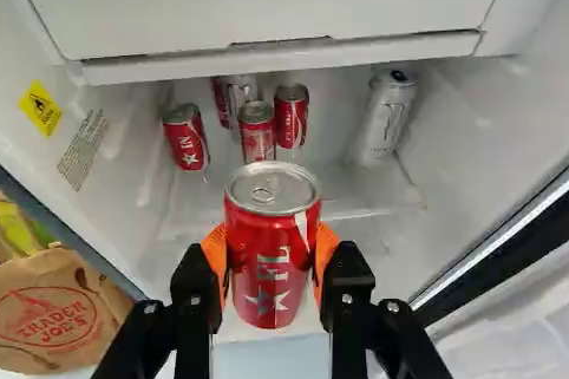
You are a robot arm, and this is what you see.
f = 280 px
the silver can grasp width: 63 millimetres.
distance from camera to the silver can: 411 millimetres.
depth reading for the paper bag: 539 millimetres.
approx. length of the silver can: 157 millimetres.
